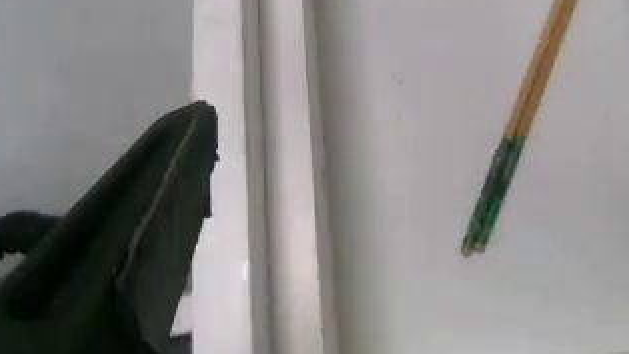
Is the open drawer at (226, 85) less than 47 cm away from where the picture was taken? yes
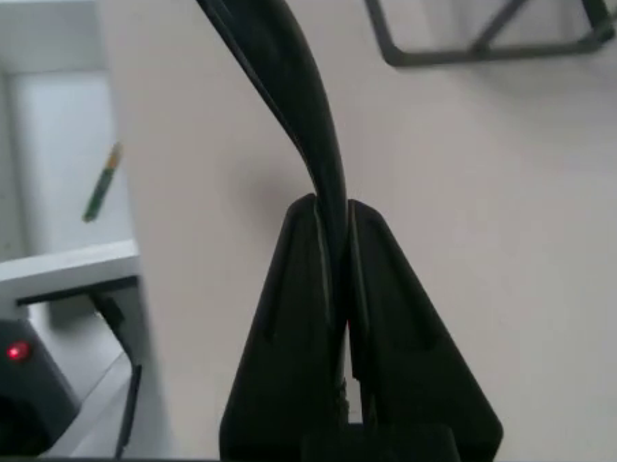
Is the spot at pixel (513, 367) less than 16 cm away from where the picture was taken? no
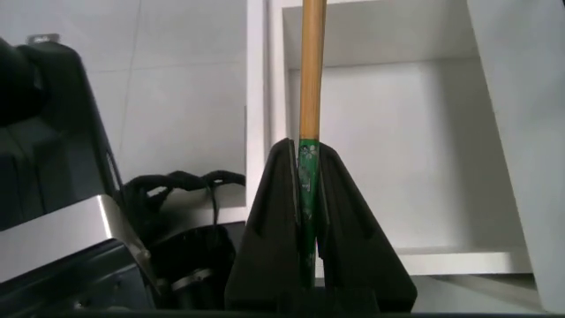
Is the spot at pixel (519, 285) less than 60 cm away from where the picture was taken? yes
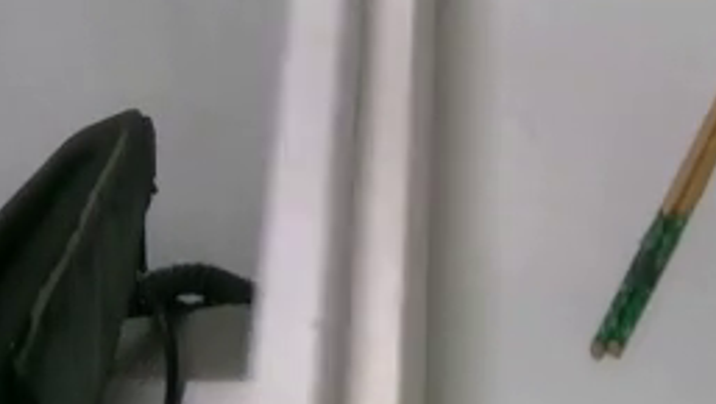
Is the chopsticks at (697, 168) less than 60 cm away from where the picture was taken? yes
